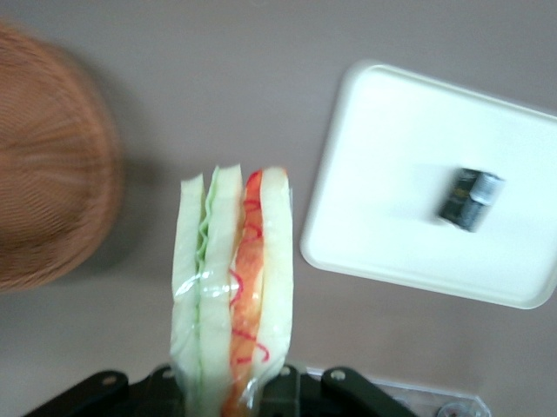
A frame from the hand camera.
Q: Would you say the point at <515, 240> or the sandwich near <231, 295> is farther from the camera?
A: The point at <515, 240>.
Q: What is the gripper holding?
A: a wrapped sandwich
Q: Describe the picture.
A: A black gripper holds a plastic-wrapped sandwich above a grey surface, with a brown woven basket on the left and a white tray carrying a small black object on the right.
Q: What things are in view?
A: woven basket, wrapped sandwich, white tray, small black object, gripper
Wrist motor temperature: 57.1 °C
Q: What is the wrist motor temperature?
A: 57.1 °C
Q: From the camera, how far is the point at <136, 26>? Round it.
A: 0.38 m.
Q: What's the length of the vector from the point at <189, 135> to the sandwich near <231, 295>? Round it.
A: 0.34 m.
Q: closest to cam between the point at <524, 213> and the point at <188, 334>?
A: The point at <188, 334>.
